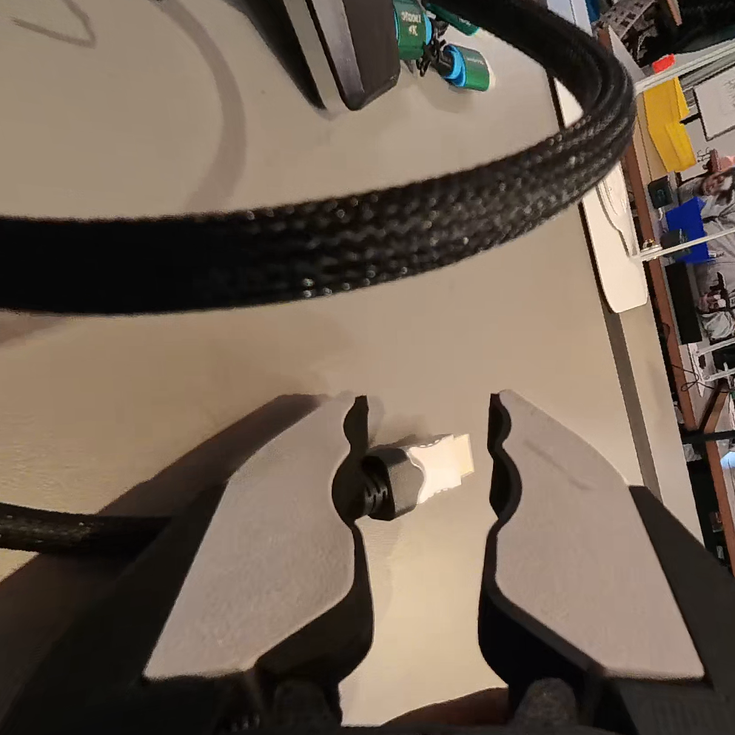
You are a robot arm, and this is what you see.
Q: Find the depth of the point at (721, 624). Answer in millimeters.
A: around 57 millimeters
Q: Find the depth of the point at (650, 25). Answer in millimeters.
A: around 4374 millimeters
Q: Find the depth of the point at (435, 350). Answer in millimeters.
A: around 201 millimeters
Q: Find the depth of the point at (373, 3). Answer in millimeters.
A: around 177 millimeters
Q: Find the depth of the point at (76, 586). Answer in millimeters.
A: around 97 millimeters
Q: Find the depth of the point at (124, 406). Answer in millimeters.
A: around 113 millimeters
